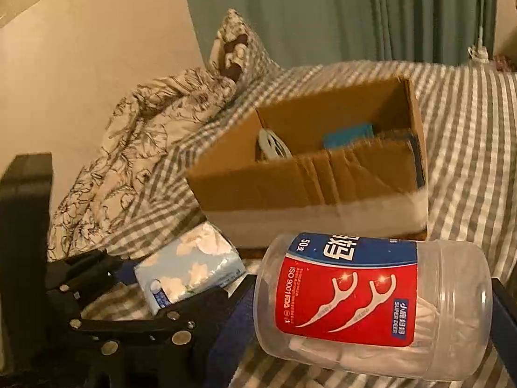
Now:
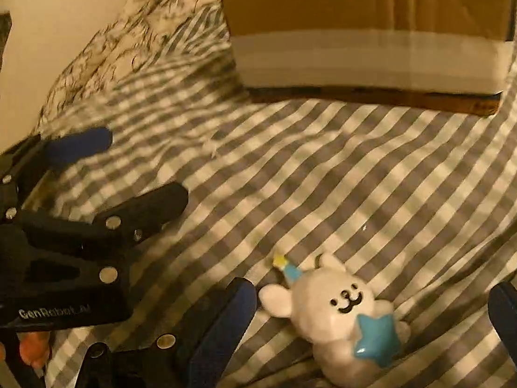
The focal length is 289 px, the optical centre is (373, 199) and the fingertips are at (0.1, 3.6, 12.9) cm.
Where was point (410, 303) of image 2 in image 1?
out of view
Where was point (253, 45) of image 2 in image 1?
[217, 219]
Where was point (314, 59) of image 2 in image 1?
[268, 229]
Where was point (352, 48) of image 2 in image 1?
[297, 221]
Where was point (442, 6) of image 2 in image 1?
[357, 180]
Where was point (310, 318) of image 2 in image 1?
out of view
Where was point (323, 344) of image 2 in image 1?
out of view
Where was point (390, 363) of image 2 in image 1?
out of view
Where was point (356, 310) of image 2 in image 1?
out of view
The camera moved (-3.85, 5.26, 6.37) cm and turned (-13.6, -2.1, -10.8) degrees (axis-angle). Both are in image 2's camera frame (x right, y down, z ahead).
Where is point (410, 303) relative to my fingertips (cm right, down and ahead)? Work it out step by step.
Match in image 1: out of view, so can't triangulate
Estimated depth ≈ 15.7 cm
Right of the camera ≈ 2.1 cm
Down from the camera ≈ 6.0 cm
Offset = (right, down, depth) - fingertips = (2.1, 6.0, 15.7) - (0.1, 3.6, 12.9) = (2.0, 2.4, 2.8) cm
Between the fingers? no
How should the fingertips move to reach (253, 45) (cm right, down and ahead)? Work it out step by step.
Match in image 1: (217, 219)
Lens distortion: too large to triangulate
Estimated depth ≈ 18.8 cm
Right of the camera ≈ -9.3 cm
Down from the camera ≈ -11.9 cm
Offset = (right, down, depth) - fingertips = (-9.3, -11.9, 18.8) - (0.1, 3.6, 12.9) = (-9.4, -15.5, 5.9) cm
Between the fingers? no
